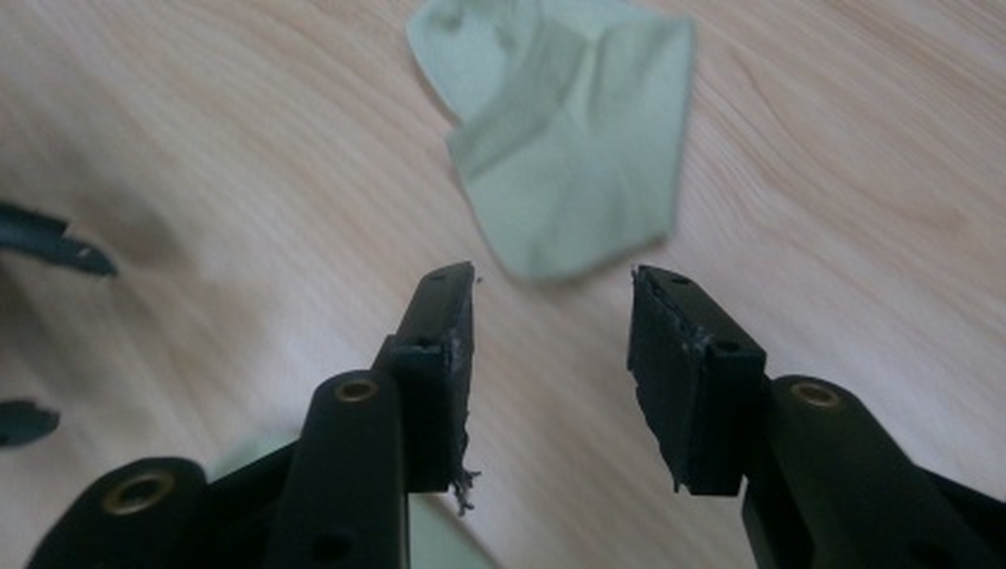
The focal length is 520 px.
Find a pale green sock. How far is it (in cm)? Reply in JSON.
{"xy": [561, 74], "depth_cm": 19.6}
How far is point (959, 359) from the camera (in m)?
0.165
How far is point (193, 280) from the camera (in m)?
0.191
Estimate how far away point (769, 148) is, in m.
0.184
